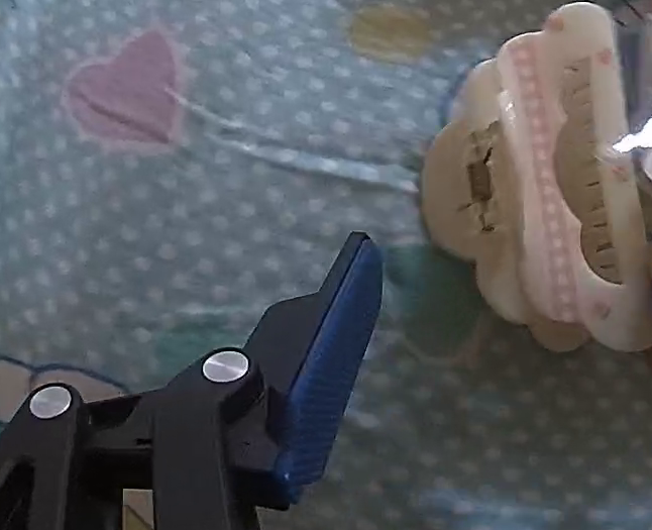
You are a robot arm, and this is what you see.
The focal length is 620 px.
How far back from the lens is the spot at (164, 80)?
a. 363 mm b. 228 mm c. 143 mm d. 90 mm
c.

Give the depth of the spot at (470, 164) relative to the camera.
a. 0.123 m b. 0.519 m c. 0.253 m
a.

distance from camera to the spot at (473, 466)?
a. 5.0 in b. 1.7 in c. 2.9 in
a.

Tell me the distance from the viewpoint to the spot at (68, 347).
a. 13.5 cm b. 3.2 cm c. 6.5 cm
a.

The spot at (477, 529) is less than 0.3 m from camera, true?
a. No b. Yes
b.

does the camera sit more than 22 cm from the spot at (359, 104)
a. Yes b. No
b.

